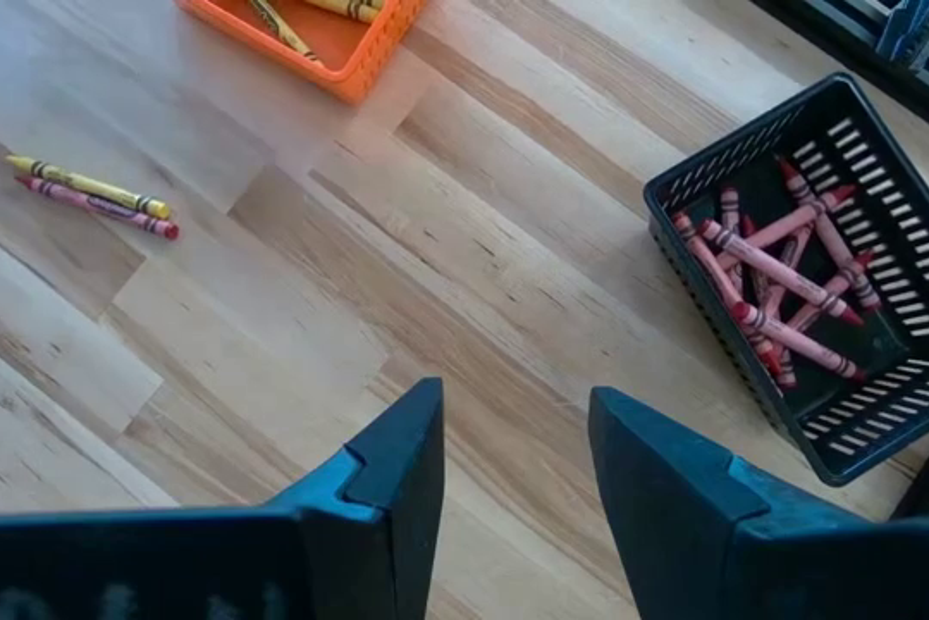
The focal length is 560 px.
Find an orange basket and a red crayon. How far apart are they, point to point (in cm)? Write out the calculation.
Orange basket: pixel (351, 68), depth ≈ 25.9 cm
Red crayon: pixel (711, 231), depth ≈ 27.6 cm
Difference across the image ≈ 18.9 cm
Depth difference = 27.6 − 25.9 = 1.7 cm
Straight-line distance = √(difference across the image² + depth difference²) = √(18.9² + 1.7²) = 19.0 cm
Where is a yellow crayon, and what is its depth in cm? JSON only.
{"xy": [30, 166], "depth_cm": 29.9}
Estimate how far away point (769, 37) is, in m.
0.312
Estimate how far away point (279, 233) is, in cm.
30.0
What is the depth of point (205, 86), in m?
0.308
